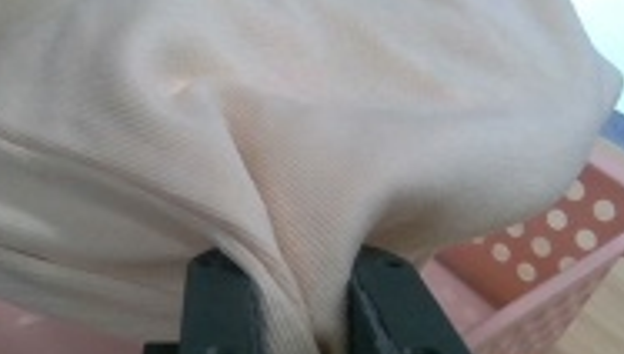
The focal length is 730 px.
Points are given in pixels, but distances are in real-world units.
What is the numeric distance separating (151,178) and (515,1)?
10.3 centimetres

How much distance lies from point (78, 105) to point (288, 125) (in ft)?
0.10

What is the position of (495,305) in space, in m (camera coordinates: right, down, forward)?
(0.086, 0.061, 0.348)

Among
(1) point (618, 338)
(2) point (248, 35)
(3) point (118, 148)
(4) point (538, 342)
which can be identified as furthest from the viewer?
(1) point (618, 338)

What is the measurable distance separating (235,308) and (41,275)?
0.04 metres

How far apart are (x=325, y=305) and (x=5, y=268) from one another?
0.170 feet

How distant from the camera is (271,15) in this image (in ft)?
0.42

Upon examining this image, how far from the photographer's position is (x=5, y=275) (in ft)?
0.36

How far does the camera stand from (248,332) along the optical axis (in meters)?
0.08

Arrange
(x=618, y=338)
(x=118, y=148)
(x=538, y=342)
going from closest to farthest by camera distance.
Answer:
(x=118, y=148)
(x=538, y=342)
(x=618, y=338)

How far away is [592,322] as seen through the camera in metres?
0.36

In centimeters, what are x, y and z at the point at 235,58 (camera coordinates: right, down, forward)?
(-1.2, -1.8, 11.4)

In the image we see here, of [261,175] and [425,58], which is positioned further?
[425,58]

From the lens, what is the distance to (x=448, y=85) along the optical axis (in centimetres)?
12.7

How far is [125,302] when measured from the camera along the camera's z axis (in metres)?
0.11

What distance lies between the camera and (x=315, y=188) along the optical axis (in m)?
0.10

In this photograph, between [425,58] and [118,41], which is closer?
[118,41]

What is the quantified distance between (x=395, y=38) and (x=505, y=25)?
0.03 meters

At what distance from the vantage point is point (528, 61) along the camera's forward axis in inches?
5.72

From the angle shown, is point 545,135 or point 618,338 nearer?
point 545,135

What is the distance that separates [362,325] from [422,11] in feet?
0.25

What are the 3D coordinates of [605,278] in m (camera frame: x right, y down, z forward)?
(0.149, 0.053, 0.387)

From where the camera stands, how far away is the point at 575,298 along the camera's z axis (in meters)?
0.28
